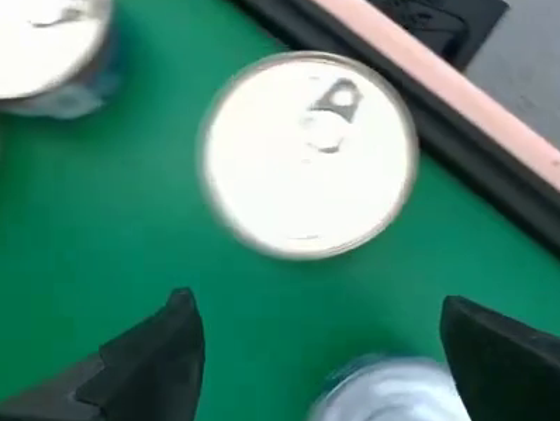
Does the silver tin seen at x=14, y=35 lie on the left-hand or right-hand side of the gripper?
left

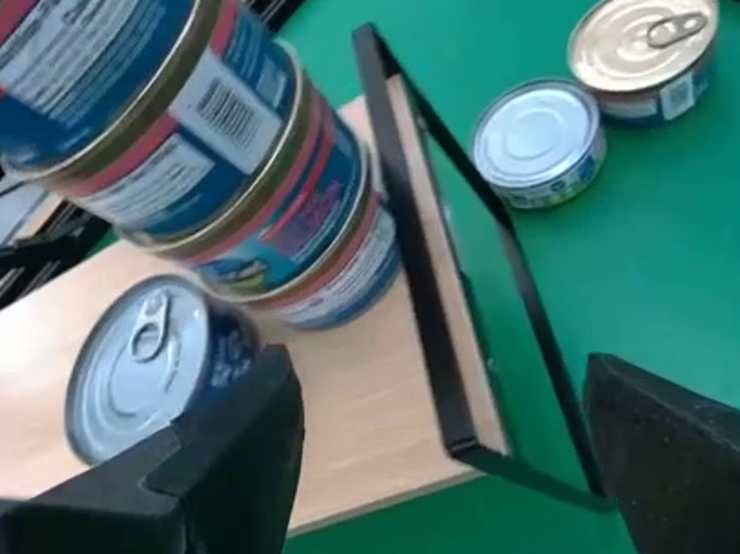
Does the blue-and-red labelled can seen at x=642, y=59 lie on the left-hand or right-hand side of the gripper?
right

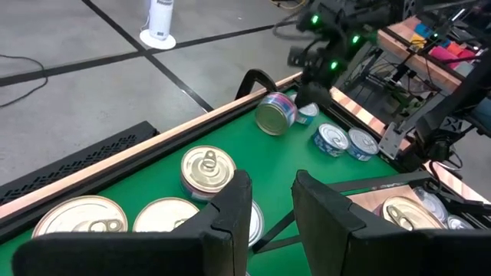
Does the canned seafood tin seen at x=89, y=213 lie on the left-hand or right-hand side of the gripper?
left

